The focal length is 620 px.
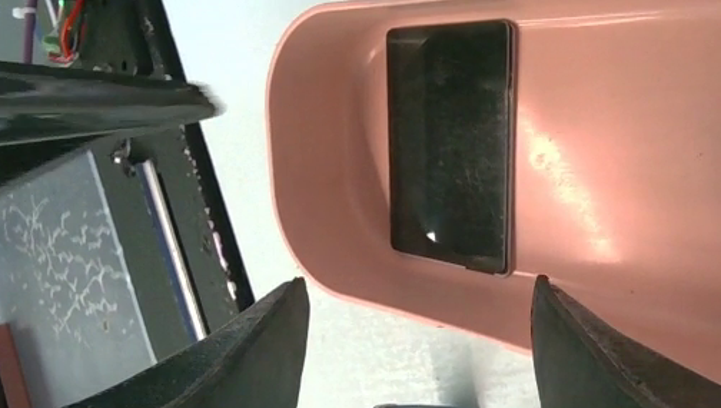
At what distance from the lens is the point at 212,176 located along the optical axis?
1.177 ft

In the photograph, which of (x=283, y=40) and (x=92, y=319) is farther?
(x=92, y=319)

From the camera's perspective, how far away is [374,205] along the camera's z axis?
0.25m

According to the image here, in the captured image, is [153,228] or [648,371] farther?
[153,228]

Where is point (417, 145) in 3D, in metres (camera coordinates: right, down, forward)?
(0.022, -0.022, 0.233)

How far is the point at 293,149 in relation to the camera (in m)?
0.24

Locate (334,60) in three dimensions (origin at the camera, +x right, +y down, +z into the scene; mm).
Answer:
(-9, -53, 235)

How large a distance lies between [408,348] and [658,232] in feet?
0.41

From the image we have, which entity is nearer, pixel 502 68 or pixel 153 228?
pixel 502 68

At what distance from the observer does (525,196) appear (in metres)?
0.21

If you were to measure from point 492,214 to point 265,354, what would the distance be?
0.415ft

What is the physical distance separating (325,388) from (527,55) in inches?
7.72

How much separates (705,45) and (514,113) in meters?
0.06

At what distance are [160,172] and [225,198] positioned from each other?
65 millimetres

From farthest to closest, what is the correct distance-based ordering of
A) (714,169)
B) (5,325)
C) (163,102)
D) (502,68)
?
(5,325) → (502,68) → (714,169) → (163,102)

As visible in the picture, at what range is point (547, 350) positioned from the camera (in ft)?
0.41

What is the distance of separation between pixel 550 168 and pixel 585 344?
0.11 m

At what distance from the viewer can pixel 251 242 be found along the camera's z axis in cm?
33.8

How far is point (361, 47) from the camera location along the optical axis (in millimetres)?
239

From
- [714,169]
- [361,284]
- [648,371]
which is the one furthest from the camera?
[361,284]

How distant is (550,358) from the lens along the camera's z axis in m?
0.12

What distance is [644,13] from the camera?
6.69 inches

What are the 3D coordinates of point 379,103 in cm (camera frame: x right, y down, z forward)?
(0.8, -3.9, 24.3)
